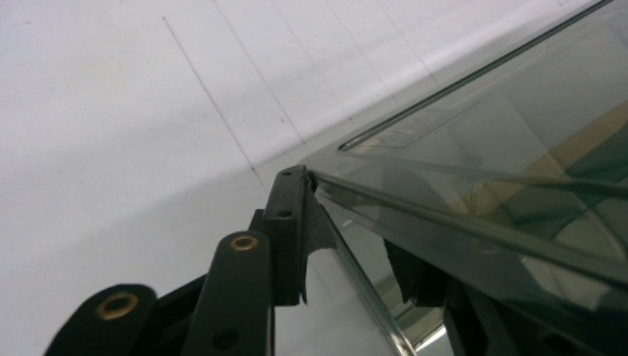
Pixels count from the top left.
Where along the depth axis is the point at column 254, row 304, counting from the camera? (in centimeters) Reply in plain English. About 5.5 centimetres.
depth from camera for the point at column 45, row 116
(in centimeters) Reply in plain English. Close to 15.8 centimetres.
depth from camera for the point at column 445, row 36
(in centimeters) Reply in plain English. Depth: 20.4 centimetres.
